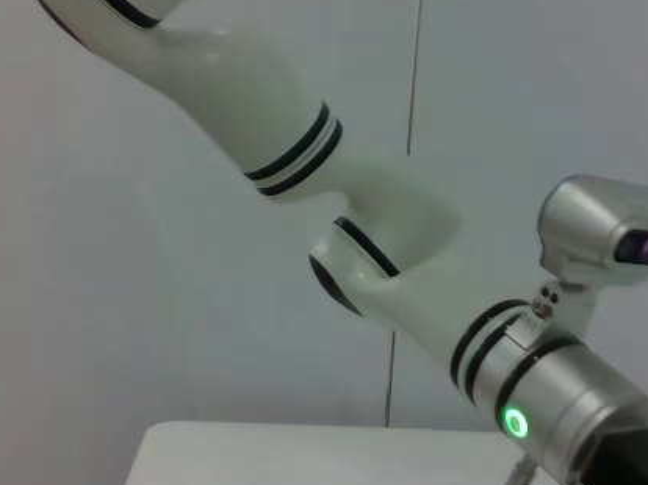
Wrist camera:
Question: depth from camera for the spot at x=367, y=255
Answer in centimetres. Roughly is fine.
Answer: Maybe 56 cm.

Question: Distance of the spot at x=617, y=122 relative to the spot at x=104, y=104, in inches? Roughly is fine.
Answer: Best guess: 18 in.

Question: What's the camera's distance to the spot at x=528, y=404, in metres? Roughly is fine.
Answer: 0.48 m or so.

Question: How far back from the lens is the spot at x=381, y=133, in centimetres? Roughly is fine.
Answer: 85 cm.

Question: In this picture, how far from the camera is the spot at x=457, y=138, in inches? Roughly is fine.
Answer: 33 in or so.

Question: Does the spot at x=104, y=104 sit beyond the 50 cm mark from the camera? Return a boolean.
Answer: true

